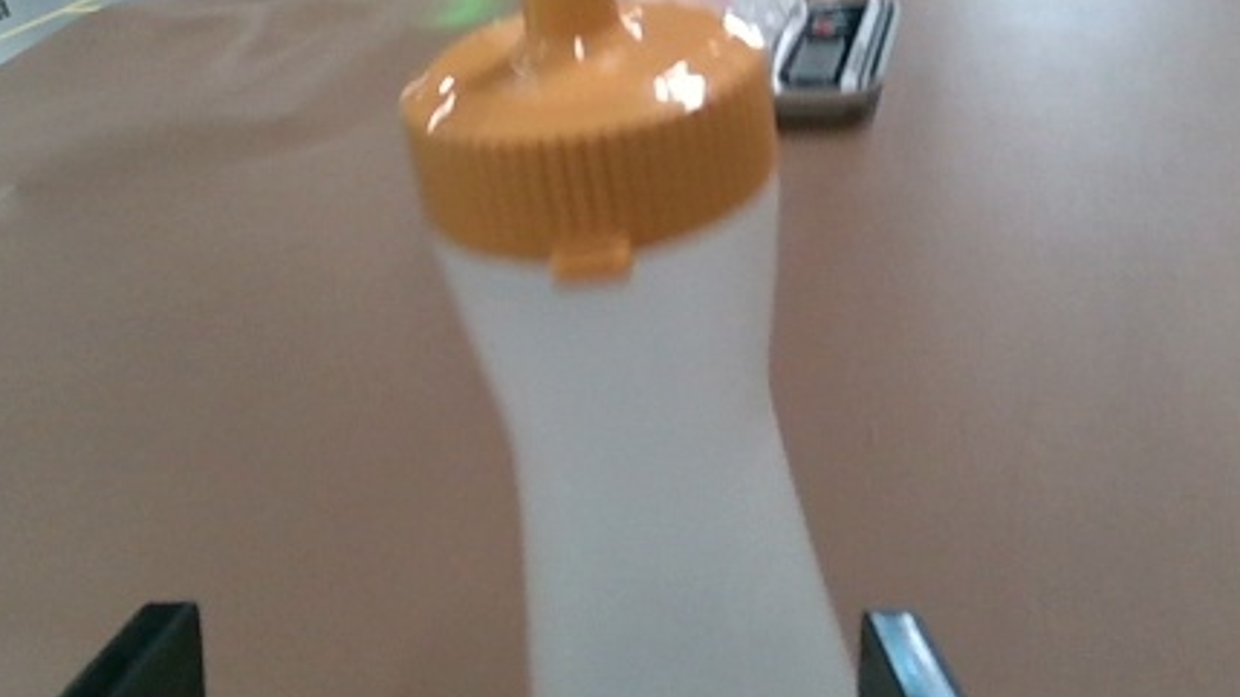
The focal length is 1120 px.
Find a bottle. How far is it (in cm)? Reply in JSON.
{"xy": [625, 455], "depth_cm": 13.3}
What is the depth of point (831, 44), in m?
0.575
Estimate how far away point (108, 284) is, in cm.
48.8
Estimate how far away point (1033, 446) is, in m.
0.308
